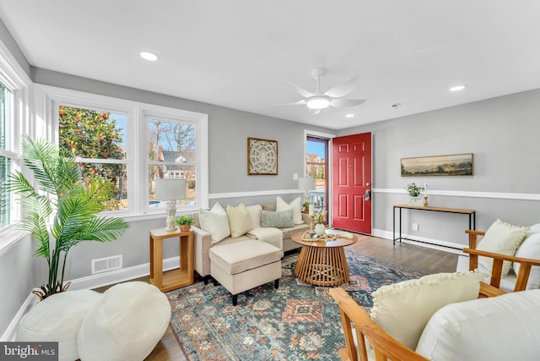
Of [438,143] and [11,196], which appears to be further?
[438,143]

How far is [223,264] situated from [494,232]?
2.57 meters

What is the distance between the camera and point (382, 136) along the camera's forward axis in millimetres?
4781

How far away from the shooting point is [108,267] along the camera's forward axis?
2.76 m

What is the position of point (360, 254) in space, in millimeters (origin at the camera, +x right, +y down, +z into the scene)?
(1464, 1199, 3699)

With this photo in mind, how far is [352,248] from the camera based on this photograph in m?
4.02

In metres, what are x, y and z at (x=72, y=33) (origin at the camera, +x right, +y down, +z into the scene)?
(-1.61, -1.20, 1.87)

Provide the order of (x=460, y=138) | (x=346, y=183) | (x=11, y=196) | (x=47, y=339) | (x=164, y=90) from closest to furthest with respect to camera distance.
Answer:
(x=47, y=339) < (x=11, y=196) < (x=164, y=90) < (x=460, y=138) < (x=346, y=183)

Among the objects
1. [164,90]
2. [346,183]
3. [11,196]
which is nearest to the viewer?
[11,196]

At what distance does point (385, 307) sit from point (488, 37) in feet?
8.00

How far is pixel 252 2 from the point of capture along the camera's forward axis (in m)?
1.56

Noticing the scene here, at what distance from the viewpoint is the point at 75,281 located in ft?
8.44

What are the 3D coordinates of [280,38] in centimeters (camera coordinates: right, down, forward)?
(9, -120, 195)

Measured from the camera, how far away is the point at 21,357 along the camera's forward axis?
1463mm

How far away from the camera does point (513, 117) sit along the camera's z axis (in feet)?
10.8

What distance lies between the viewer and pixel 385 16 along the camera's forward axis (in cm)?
168

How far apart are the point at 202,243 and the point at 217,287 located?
53 centimetres

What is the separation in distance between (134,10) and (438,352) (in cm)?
247

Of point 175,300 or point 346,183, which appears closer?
point 175,300

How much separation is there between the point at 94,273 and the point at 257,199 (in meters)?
2.50

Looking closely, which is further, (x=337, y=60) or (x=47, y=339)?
(x=337, y=60)

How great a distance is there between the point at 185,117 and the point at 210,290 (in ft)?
7.86

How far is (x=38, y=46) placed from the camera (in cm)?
206
